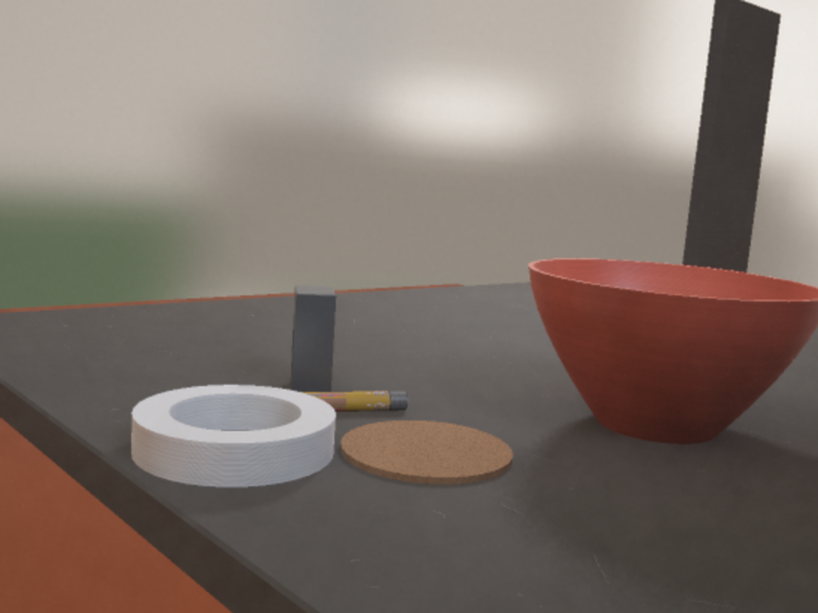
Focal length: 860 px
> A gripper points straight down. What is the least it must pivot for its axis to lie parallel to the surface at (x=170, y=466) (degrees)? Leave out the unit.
0
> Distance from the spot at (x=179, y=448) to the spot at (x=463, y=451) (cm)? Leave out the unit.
16.8
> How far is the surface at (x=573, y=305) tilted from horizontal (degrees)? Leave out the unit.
72
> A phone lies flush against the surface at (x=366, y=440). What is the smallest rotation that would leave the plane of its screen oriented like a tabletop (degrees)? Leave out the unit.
0
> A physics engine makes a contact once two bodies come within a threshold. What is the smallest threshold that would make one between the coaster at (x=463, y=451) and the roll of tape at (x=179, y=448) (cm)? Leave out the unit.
0.5
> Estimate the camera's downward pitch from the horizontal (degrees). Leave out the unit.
9
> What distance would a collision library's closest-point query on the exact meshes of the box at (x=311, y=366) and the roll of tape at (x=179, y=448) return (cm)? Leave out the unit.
6.5
